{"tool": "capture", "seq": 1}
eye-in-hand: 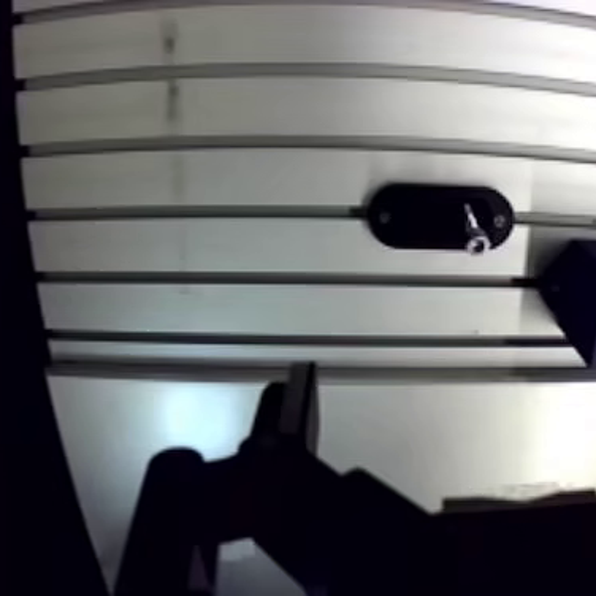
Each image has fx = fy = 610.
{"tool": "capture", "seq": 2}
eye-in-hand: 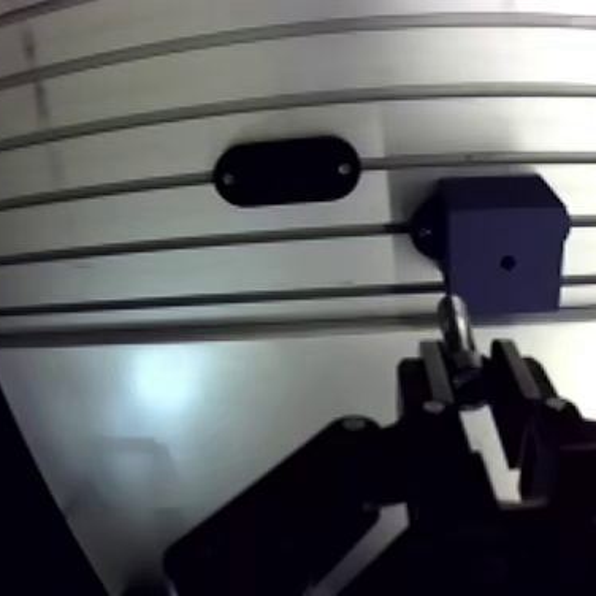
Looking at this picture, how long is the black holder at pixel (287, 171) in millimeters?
105 mm
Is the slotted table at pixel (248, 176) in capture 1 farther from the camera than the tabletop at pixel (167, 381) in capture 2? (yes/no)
No
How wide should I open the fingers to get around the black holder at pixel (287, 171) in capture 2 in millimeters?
45 mm
